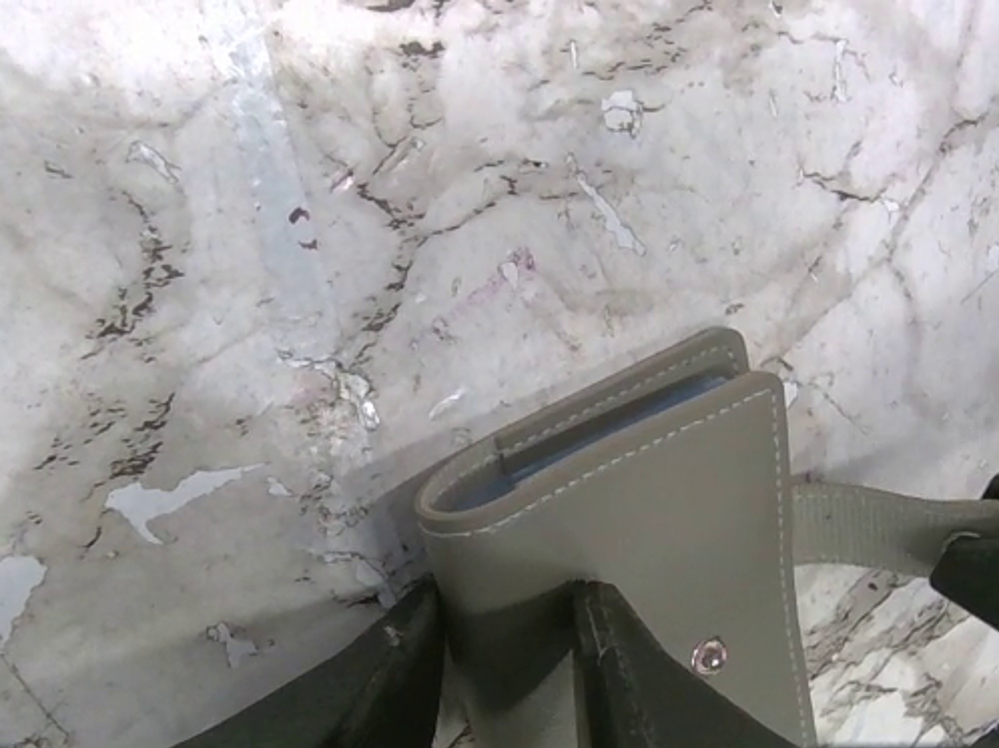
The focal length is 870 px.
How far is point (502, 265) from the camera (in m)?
0.144
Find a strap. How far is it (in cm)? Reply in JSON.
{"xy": [863, 526], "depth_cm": 20.5}
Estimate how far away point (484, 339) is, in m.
0.145
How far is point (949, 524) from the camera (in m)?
0.186
